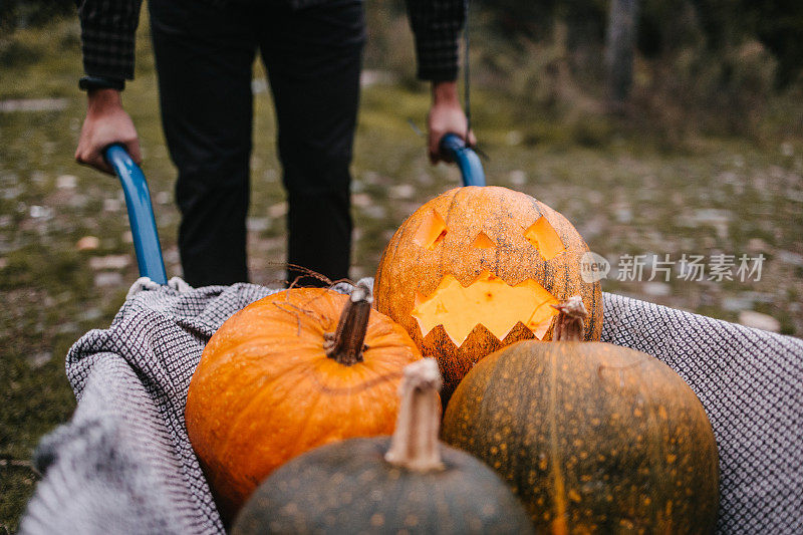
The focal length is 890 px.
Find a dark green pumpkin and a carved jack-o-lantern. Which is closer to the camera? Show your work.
Dark green pumpkin: pixel (591, 438), depth ≈ 88.0 cm
Carved jack-o-lantern: pixel (481, 276), depth ≈ 109.4 cm
Comparison: 88.0 < 109.4
Closer to the camera: dark green pumpkin
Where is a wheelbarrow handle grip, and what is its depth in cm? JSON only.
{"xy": [139, 213], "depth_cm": 117.0}
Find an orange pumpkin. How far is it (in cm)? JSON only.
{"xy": [291, 384], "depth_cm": 92.4}
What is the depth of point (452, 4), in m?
1.38
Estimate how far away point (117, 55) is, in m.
1.23
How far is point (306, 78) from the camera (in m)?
1.36
